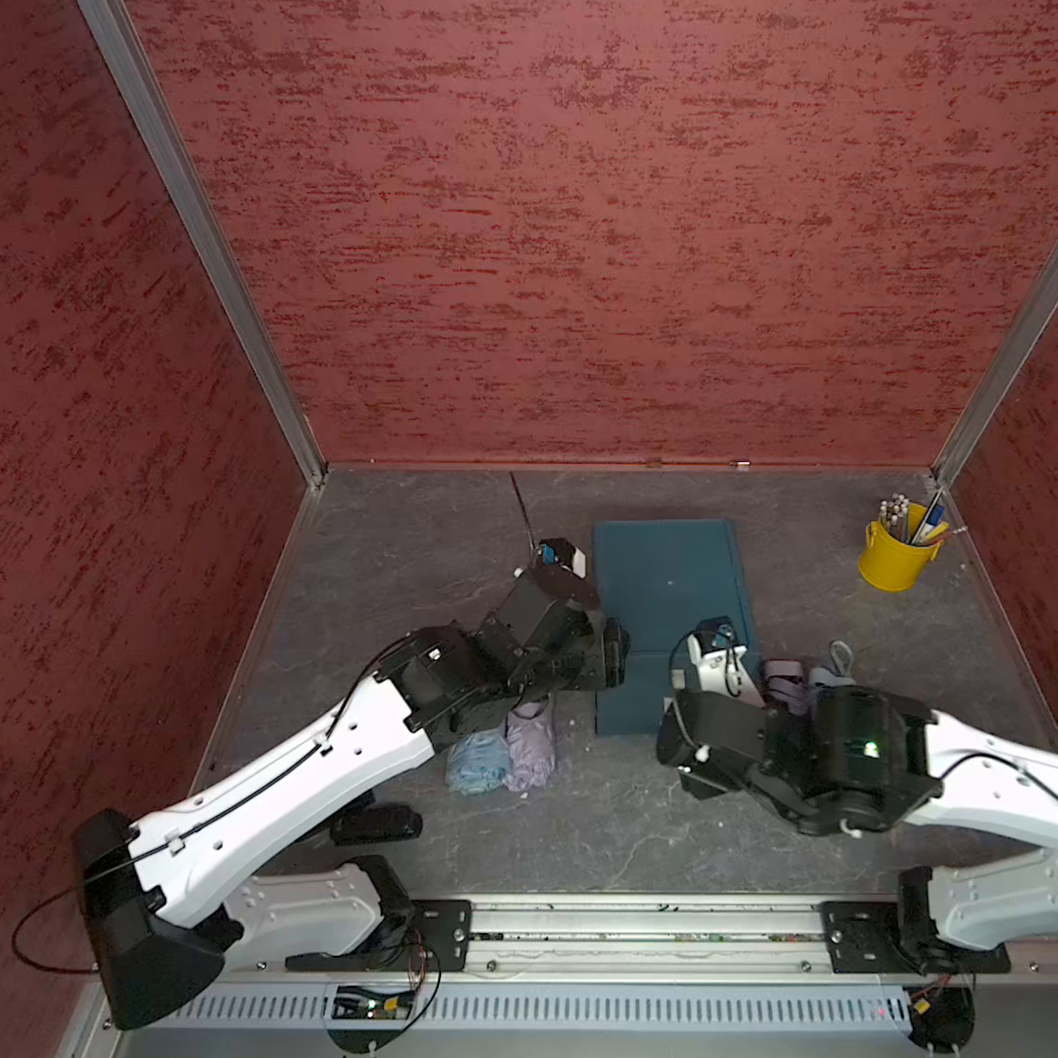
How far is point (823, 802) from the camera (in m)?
0.422
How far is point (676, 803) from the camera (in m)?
0.855
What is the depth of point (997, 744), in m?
0.427
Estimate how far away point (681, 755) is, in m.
0.455
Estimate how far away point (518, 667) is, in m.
0.515
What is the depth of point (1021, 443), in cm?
106.9
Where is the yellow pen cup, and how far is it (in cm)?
(889, 564), 103.2 cm
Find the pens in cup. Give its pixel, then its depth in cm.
(919, 524), 102.8 cm
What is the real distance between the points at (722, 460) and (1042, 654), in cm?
61.0
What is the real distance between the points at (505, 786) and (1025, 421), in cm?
96.5
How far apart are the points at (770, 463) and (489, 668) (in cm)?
88.3
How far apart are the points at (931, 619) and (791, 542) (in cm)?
24.5
